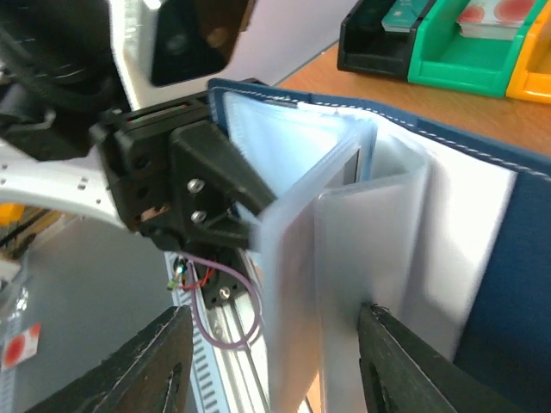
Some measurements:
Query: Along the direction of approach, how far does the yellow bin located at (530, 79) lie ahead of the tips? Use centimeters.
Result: Roughly 32.3cm
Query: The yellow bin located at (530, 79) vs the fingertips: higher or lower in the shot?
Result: Higher
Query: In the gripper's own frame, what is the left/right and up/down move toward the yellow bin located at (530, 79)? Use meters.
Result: 0.280m to the right, 0.035m up
